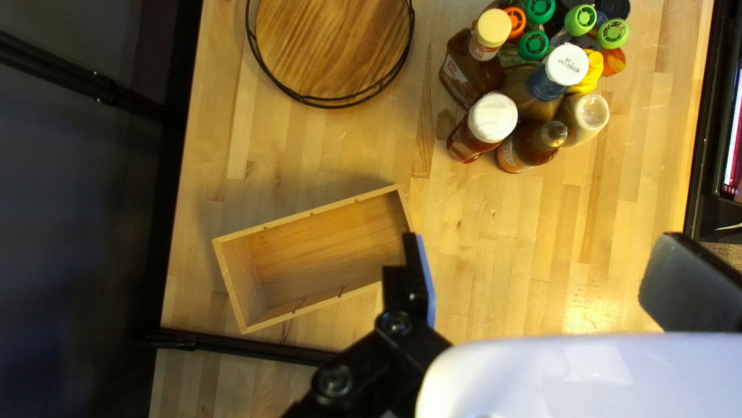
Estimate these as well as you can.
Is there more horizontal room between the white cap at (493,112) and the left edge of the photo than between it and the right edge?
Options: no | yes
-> yes
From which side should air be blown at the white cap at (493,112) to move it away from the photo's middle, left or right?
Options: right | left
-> left
